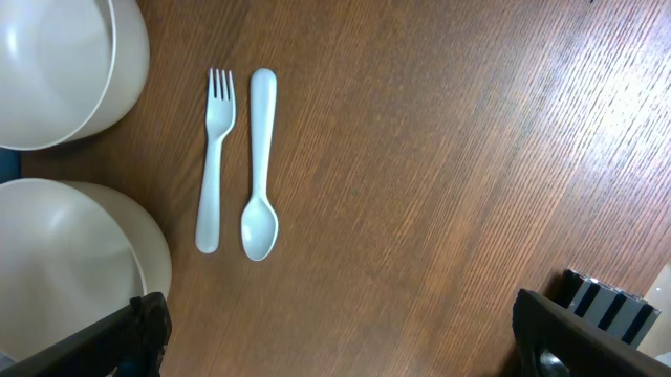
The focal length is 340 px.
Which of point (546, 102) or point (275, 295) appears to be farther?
point (275, 295)

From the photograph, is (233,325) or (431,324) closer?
(431,324)

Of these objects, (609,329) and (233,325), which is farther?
(233,325)

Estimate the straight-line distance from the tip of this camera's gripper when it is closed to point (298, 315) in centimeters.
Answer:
23.7

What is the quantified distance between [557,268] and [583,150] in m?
0.097

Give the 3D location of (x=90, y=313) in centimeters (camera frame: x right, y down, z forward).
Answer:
(-24.0, 12.5, 33.4)

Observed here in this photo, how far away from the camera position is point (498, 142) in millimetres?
267

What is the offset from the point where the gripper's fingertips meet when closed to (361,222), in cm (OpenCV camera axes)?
(2.5, -0.5, 19.7)

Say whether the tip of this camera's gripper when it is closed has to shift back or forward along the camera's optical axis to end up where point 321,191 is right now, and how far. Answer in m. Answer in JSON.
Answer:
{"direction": "forward", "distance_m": 0.198}

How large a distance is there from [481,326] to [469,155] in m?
0.149

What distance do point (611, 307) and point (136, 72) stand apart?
41.0cm

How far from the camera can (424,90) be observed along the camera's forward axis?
0.882 ft

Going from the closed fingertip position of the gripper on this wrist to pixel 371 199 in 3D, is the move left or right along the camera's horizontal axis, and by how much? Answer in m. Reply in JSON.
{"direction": "right", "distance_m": 0.033}

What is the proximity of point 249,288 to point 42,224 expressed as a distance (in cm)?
20.1

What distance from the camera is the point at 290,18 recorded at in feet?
0.897

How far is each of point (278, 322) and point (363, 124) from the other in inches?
7.77

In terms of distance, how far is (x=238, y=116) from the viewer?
0.953ft

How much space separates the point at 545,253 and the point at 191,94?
1.071 ft

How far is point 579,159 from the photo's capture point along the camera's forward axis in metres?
0.261

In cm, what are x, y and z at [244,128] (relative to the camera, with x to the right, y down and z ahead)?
(-7.5, -5.1, 29.2)

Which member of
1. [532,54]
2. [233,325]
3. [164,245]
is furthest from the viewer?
[233,325]

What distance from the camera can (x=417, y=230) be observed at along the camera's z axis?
28.7cm

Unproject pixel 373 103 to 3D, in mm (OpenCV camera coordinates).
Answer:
(33, -68, 275)

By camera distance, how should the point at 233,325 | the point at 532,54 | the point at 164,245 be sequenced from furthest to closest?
1. the point at 233,325
2. the point at 164,245
3. the point at 532,54

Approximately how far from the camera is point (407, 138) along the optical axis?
0.907 feet

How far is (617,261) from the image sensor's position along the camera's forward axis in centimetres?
26.9

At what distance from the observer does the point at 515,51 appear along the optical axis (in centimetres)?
25.6
